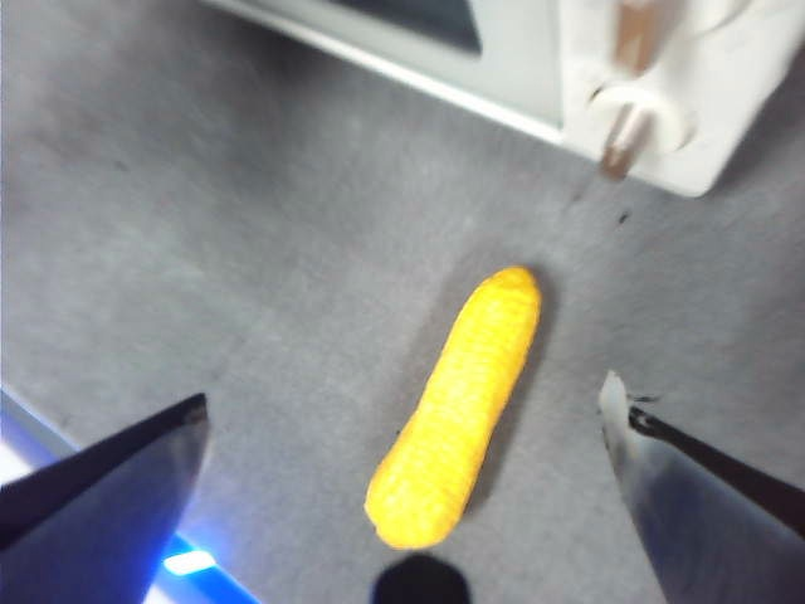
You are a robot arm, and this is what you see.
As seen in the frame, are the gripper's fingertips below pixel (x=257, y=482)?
no
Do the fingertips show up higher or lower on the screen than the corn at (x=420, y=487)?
higher
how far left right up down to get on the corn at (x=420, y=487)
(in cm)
0 to the right, 9 down
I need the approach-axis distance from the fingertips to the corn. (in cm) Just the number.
8
